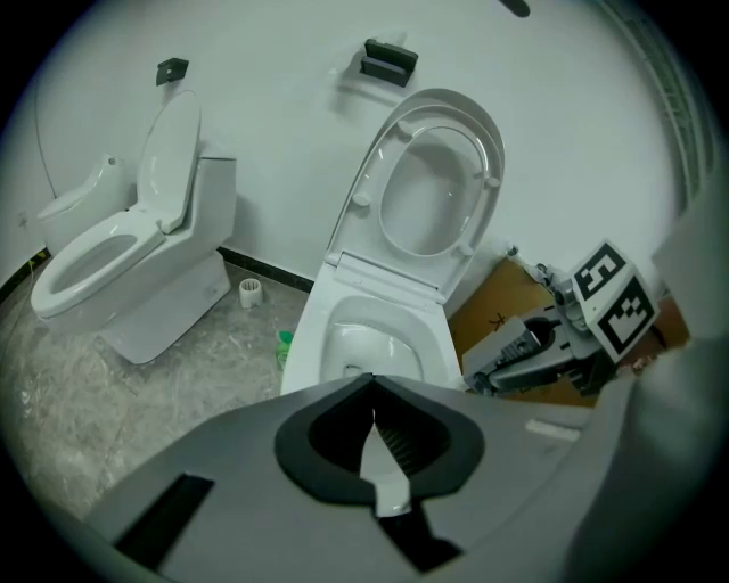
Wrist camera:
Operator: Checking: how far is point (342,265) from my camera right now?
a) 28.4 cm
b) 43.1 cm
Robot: b
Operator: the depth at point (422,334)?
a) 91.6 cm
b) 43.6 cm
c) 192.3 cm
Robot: b
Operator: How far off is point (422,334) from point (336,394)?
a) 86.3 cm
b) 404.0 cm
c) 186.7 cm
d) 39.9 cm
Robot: d
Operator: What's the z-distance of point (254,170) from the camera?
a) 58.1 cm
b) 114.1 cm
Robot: a
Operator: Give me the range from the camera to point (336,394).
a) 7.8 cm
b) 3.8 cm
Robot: a
